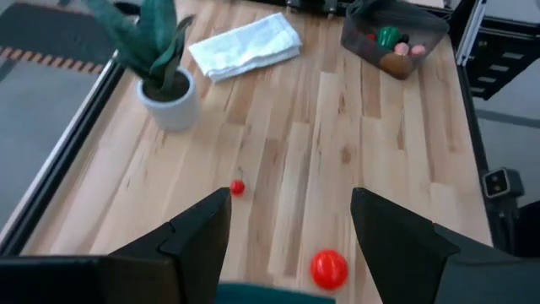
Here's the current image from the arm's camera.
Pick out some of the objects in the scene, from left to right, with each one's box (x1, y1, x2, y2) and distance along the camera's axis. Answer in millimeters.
potted green plant: [85, 0, 198, 132]; 394 mm
white cloth: [189, 13, 302, 82]; 620 mm
red cherry: [310, 249, 348, 290]; 383 mm
gray plastic bin: [341, 0, 449, 79]; 665 mm
teal object: [377, 26, 402, 51]; 605 mm
brown potato: [379, 53, 413, 79]; 592 mm
small black camera: [482, 167, 524, 199]; 452 mm

